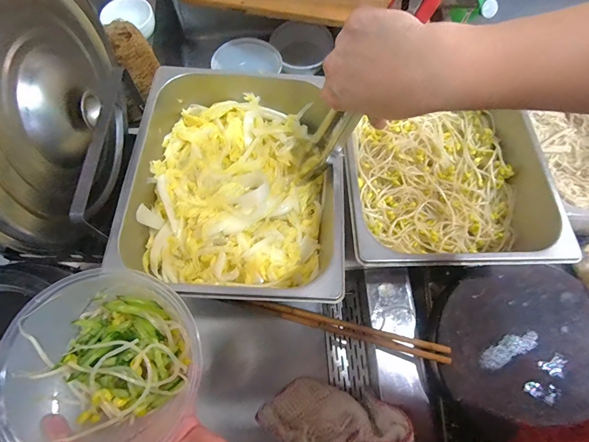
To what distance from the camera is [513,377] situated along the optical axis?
1.404 ft

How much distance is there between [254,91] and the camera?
51.4 cm

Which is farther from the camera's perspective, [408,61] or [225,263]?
[225,263]

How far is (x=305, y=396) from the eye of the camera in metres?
0.46

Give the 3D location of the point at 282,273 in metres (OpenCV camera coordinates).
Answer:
(-0.016, 0.070, 0.438)

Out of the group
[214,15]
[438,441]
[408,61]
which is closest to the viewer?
[408,61]

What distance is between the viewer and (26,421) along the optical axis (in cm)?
25.3

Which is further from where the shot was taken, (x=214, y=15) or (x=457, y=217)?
(x=214, y=15)

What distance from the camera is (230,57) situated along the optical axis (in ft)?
2.77

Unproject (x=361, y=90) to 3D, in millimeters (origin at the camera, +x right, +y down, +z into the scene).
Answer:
(54, -104, 264)

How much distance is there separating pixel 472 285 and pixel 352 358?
20.3cm

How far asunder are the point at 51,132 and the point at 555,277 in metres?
0.66

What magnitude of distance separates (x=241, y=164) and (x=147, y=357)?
0.28m

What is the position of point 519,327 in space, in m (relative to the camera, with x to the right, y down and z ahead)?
(0.307, 0.146, 0.448)

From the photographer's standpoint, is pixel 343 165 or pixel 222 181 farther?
pixel 222 181

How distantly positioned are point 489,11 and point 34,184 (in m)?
1.94

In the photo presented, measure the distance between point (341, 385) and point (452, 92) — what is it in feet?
1.37

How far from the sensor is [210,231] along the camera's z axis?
0.43 m

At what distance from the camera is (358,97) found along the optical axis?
26.7cm

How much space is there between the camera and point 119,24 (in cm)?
49.9

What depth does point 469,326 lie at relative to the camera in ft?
1.47

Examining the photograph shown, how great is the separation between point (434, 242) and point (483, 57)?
1.007 ft

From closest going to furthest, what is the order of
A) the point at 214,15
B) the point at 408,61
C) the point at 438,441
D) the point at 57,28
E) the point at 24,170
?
the point at 408,61 → the point at 24,170 → the point at 57,28 → the point at 438,441 → the point at 214,15
